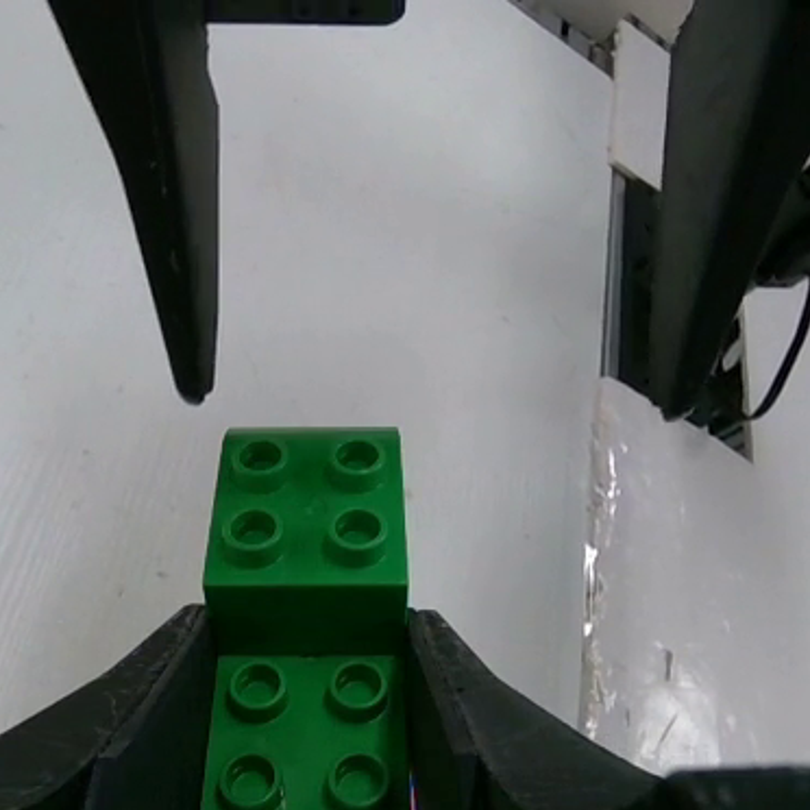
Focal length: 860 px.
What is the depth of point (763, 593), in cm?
51.9
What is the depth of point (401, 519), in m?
0.14
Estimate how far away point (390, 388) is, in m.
0.44
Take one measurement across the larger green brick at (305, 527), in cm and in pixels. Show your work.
Real size: about 3.9 cm
Edges: (305, 430), (305, 652)
Size in the image = 652 - 430 = 222 px
